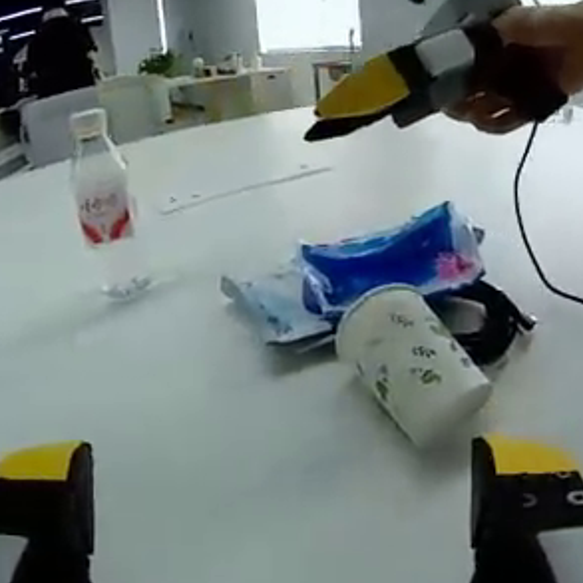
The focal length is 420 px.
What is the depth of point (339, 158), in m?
0.736
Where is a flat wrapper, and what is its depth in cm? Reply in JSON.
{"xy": [269, 309], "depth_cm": 31.9}
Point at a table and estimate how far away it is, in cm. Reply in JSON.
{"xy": [229, 444], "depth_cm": 23.2}
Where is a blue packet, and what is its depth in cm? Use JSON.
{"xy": [392, 261], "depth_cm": 31.8}
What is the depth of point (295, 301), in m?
0.332
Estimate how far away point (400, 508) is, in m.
0.184
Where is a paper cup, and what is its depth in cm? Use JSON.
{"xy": [412, 365], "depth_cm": 20.5}
